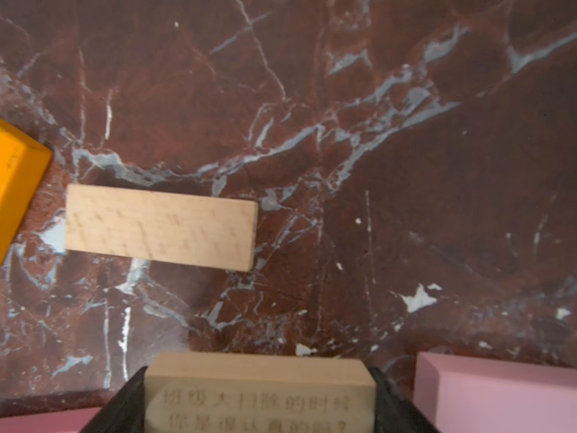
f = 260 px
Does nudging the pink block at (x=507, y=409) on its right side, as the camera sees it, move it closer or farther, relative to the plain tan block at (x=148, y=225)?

closer

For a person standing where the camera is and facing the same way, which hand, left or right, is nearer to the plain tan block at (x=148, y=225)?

left

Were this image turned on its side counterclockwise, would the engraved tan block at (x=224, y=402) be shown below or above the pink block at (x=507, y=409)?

below

